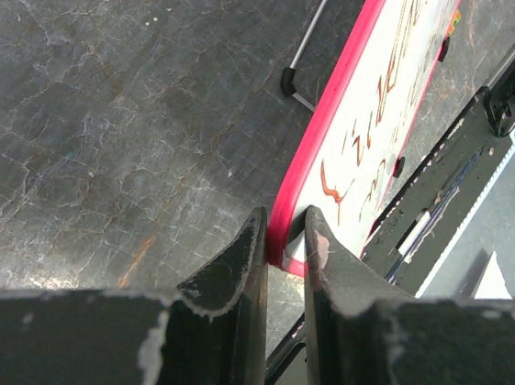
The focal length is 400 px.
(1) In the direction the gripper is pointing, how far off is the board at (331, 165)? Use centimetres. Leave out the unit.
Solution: 1.4
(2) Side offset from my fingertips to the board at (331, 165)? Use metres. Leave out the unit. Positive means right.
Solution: 0.017
